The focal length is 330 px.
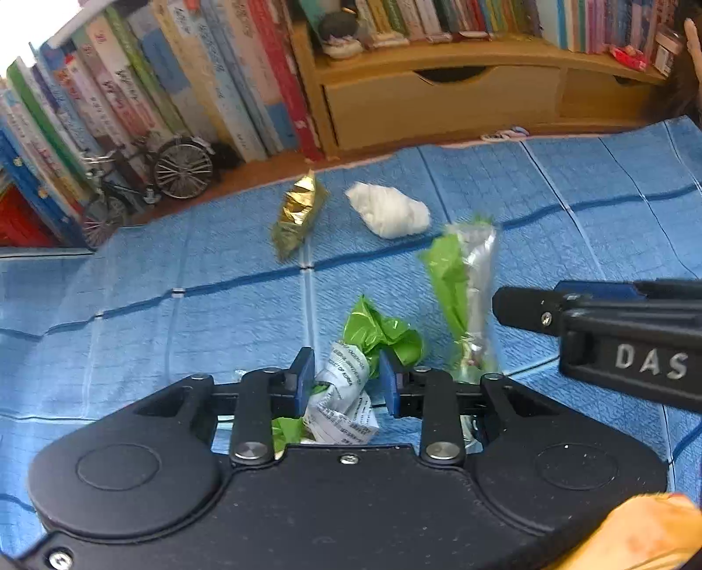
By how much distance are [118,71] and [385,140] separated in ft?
0.893

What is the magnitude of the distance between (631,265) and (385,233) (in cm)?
19.8

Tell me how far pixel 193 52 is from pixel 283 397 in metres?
0.298

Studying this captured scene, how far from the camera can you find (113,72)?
0.204 m

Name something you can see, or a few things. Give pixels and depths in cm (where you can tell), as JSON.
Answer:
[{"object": "wooden drawer shelf", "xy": [438, 100], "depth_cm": 25.7}, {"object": "blue cloth", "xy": [174, 343], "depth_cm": 22.0}, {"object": "crumpled green-and-white wrapper", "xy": [351, 385]}]

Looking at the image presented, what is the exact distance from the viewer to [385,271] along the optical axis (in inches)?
8.84

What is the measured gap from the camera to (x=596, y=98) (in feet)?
0.809

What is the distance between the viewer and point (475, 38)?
0.773 ft

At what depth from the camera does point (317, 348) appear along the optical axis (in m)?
0.204

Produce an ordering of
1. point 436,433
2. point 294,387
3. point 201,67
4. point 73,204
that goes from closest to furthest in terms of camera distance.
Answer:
point 436,433, point 294,387, point 201,67, point 73,204

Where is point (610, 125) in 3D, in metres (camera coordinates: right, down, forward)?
(0.307, -0.178, 0.263)

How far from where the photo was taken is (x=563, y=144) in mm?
262

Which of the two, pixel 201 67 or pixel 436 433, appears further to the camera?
pixel 201 67

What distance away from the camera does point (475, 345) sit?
15.9 centimetres

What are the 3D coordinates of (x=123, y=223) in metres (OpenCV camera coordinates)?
(-0.252, -0.059, 0.303)

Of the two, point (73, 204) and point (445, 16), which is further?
point (73, 204)

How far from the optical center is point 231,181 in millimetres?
323
